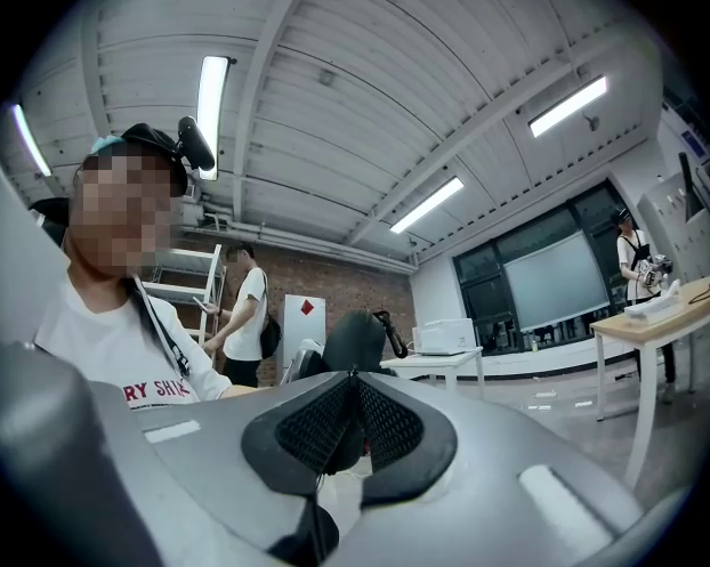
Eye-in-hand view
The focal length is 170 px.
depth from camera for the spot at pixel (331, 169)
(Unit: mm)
That's 1888 mm.
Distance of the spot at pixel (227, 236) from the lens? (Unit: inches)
I'd estimate 88 in.
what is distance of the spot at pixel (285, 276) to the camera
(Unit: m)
About 2.62 m from the camera.
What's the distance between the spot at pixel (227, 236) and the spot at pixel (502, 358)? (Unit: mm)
Around 4853 mm.
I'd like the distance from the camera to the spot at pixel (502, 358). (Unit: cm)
Around 225 cm.
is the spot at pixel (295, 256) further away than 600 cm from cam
nope
